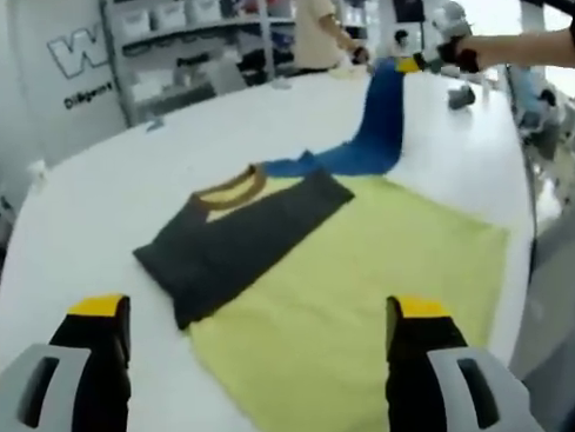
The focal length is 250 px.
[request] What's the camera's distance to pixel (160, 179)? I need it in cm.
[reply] 45.7 centimetres
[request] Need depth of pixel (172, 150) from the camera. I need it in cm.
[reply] 57.5 centimetres
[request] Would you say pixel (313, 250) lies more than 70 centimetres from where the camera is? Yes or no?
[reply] no
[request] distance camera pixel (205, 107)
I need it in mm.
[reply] 895 millimetres
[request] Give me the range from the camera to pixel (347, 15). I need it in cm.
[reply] 285.8 centimetres
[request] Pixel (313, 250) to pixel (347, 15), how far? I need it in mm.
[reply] 4082 millimetres
